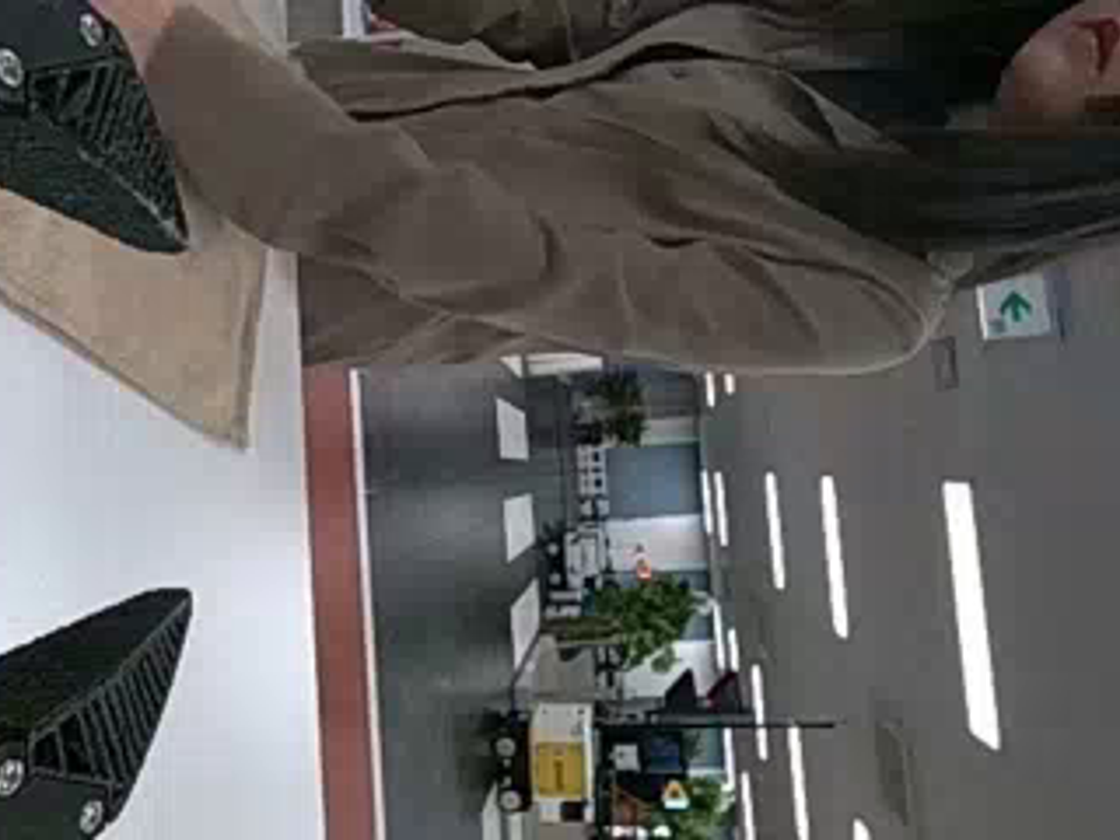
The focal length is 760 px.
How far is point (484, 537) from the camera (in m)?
5.767
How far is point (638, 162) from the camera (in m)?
0.578
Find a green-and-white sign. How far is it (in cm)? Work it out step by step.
Pixel: (1020, 306)
Edges: (982, 311), (1047, 302)
Size in pixels = sqrt((1047 - 982)**2 + (311 - 302)**2) = 66 px
Physical size ~ 22.4 cm
Depth = focal length * physical size / size in pixels = 760 * 22.4 / 66 = 257.9 cm
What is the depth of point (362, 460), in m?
3.267
